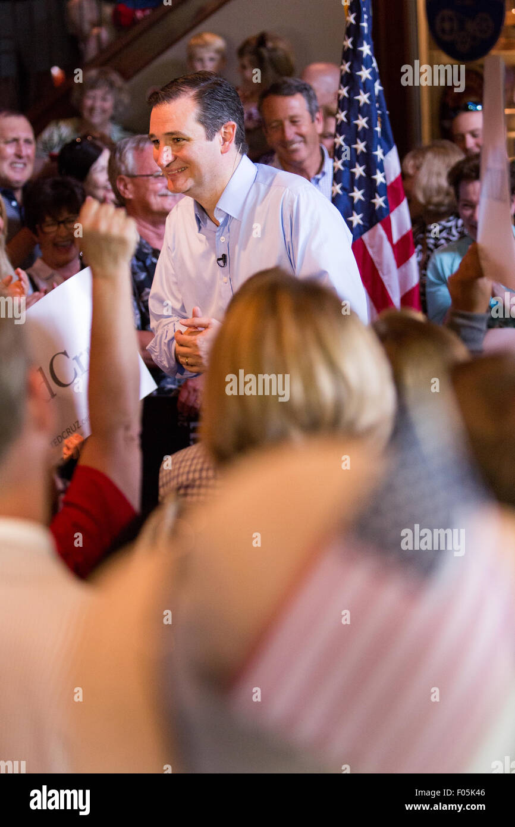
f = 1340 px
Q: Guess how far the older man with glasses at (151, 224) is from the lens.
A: 3.26 meters.
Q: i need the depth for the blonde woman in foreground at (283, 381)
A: 1.73 meters.
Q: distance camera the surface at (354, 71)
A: 3.44 meters.
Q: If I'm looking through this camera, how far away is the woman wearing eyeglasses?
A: 3.22 meters.
